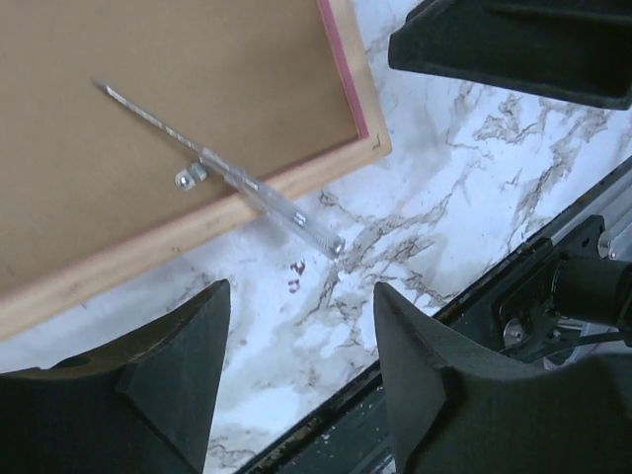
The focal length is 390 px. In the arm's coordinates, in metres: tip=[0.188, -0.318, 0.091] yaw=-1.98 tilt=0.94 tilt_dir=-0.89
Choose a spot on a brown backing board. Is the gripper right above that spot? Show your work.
Brown backing board: pixel (240, 73)
Where the gripper would land: (231, 266)
Offset right in the image ≈ 0.001 m
Offset up in the image ≈ 0.101 m
Image right, in the arm's axes = (cos(yaw), sin(yaw)) = (cos(-1.98), sin(-1.98)) = (-0.398, -0.917)
Image up, in the arm's axes = (-sin(yaw), cos(yaw)) = (0.917, -0.398)
Move = offset right × image right + offset up × image up = 0.001 × (-0.398, -0.917) + 0.101 × (0.917, -0.398) = (0.092, -0.041) m
Goal = tip + move = (0.188, -0.318) + (0.092, -0.041) = (0.280, -0.359) m
Length of the move = √(0.092² + (-0.041)²) = 0.101 m
Lined up (within 0.02 m)? 0.101 ≥ 0.02, so no
